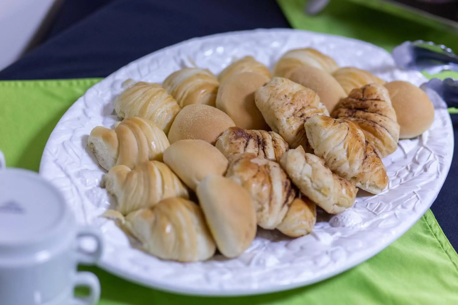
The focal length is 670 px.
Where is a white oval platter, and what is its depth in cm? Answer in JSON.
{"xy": [267, 247], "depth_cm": 56.7}
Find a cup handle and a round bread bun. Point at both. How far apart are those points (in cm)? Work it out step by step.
Cup handle: at (85, 253), depth ≈ 48.7 cm
Round bread bun: at (227, 214), depth ≈ 52.7 cm
Offset across the image ≈ 10.6 cm
Depth offset = 52.7 - 48.7 = 4.0 cm
Total distance = √(offset across the image² + depth offset²) = √(10.6² + 4.0²) = 11.3 cm
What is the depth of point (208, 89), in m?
0.700
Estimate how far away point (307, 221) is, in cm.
56.8
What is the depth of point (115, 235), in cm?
54.0
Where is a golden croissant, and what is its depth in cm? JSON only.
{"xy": [170, 230], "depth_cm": 52.7}
